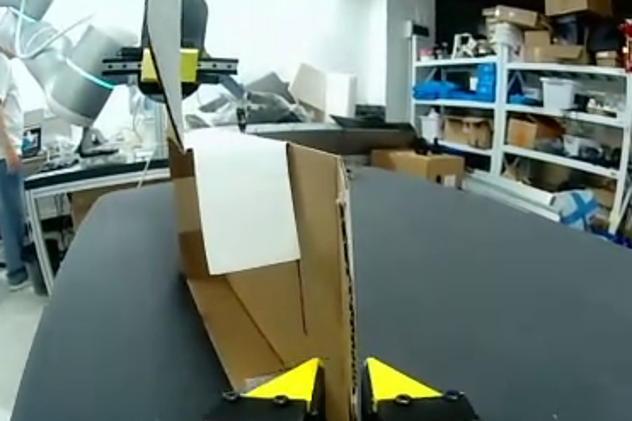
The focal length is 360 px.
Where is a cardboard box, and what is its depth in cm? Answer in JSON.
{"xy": [442, 169], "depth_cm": 216.0}
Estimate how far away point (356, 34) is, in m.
3.49
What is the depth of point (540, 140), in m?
2.50
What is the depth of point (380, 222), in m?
0.51
